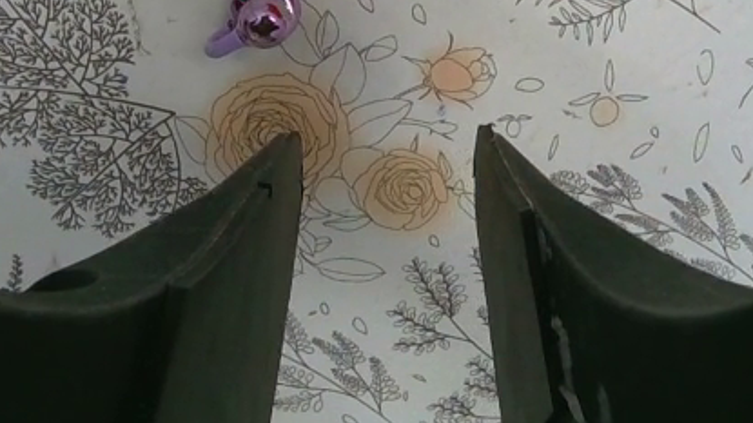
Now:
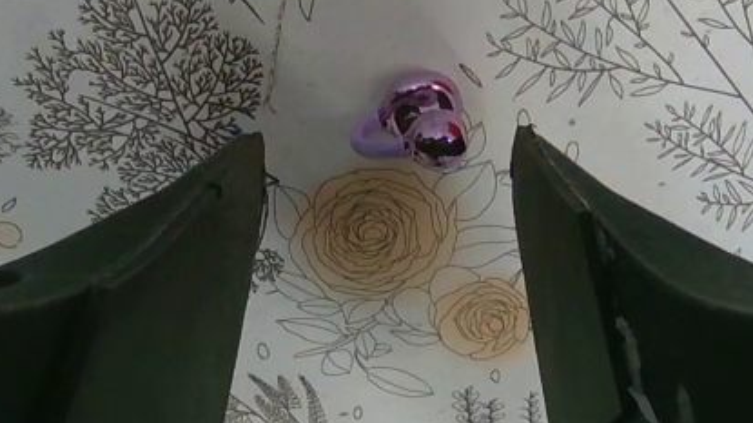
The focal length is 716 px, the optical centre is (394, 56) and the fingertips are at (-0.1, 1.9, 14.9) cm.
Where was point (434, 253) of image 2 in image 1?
[333, 140]
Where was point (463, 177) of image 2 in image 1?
[331, 64]
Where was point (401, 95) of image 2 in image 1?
[240, 1]
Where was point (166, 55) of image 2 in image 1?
[42, 30]
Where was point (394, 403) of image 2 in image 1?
[354, 291]
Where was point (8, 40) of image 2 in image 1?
out of view
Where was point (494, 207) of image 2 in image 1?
[369, 85]
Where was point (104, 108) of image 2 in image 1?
[8, 91]
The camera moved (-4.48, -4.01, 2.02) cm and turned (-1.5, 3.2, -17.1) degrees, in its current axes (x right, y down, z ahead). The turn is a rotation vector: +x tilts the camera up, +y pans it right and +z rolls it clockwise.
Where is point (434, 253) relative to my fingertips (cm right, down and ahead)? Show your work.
In image 1: (333, 140)
Lens distortion: small
Corrected for the turn = (333, 140) rotated by (1.5, -3.2, 17.1) degrees = (274, 94)
Parallax in x = 274 − 434 = -160 px
Pixels from centre = 274 − 394 = -120 px
Depth = (focal length × move right − pixels from centre × move ahead) / parallax = (716 × (-4.48) − (-120) × 2.02) / (-160) = (-3207.68 − (-242.4)) / (-160) = -2965.28 / (-160) = 18.5 cm
Right of the camera = (x − centre x) × depth / focal length = (434 − 394) × 18.5 / 716 = 1.0 cm
Down from the camera = (y − centre y) × depth / focal length = (253 − 56) × 18.5 / 716 = 5.1 cm
From the fingertips = (right, down, depth) − fingertips = (1.0, 5.1, 18.5) − (-0.1, 1.9, 14.9) = (1.1, 3.2, 3.6) cm
Between the fingers? no
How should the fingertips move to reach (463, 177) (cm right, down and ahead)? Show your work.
In image 1: (331, 64)
Lens distortion: small
Corrected for the turn = (331, 64) rotated by (1.5, -3.2, 17.1) degrees = (294, 21)
Parallax in x = 294 − 463 = -169 px
Pixels from centre = 294 − 394 = -100 px
Depth = (focal length × move right − pixels from centre × move ahead) / parallax = (716 × (-4.48) − (-100) × 2.02) / (-169) = (-3207.68 − (-202)) / (-169) = -3005.68 / (-169) = 17.8 cm
Right of the camera = (x − centre x) × depth / focal length = (463 − 394) × 17.8 / 716 = 1.7 cm
Down from the camera = (y − centre y) × depth / focal length = (177 − 56) × 17.8 / 716 = 3.0 cm
From the fingertips = (right, down, depth) − fingertips = (1.7, 3.0, 17.8) − (-0.1, 1.9, 14.9) = (1.8, 1.1, 2.9) cm
Between the fingers? no
